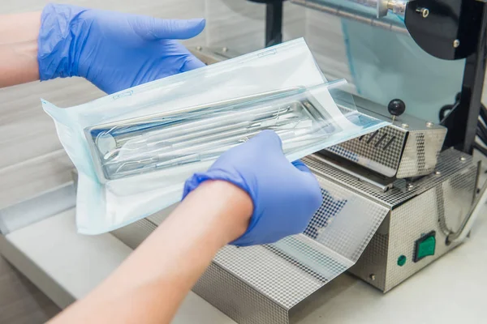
Question: Would you mind estimating how wide the blue latex glove at (112,46) is in centimetres? Digits only.
Answer: 8.9

